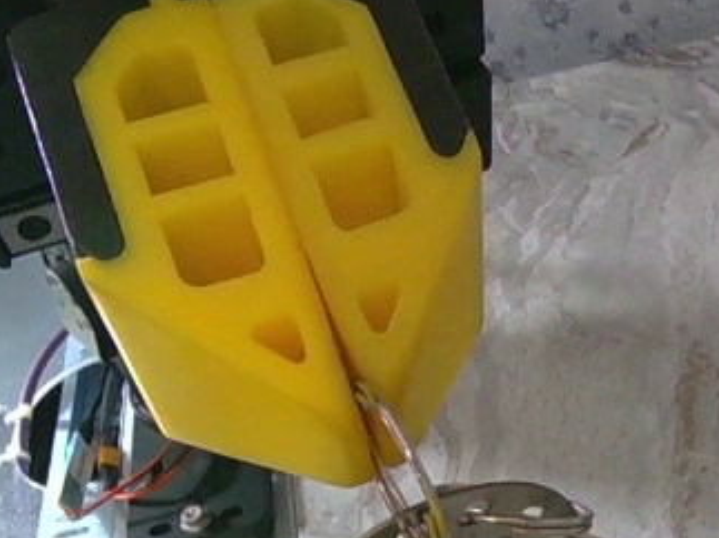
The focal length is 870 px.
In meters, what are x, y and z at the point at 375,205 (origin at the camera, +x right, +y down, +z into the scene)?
(0.002, -0.008, 0.113)

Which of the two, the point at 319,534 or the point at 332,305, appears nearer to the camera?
the point at 332,305

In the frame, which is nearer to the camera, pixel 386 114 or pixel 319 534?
pixel 386 114

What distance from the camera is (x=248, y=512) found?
0.41m

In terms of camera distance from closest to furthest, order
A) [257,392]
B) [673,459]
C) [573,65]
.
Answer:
[257,392] < [673,459] < [573,65]

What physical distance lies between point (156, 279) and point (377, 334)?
26 millimetres

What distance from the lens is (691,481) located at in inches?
15.01

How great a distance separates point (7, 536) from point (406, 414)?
399 millimetres

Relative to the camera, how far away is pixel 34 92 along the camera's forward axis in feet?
0.38

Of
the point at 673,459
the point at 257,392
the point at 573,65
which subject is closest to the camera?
the point at 257,392

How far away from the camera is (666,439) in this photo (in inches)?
15.78

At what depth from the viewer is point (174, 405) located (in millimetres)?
110

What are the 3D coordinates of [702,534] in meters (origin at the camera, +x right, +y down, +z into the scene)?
(0.149, 0.115, 0.360)

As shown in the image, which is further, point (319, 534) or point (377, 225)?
point (319, 534)

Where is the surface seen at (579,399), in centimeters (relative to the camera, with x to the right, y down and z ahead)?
(11.2, 6.6, 43.1)

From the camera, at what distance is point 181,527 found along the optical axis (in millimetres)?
410

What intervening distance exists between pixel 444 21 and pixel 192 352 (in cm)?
9.0

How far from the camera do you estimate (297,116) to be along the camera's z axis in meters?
0.12

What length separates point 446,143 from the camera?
0.11 metres

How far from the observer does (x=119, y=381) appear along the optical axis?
1.656 feet

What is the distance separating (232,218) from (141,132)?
16mm
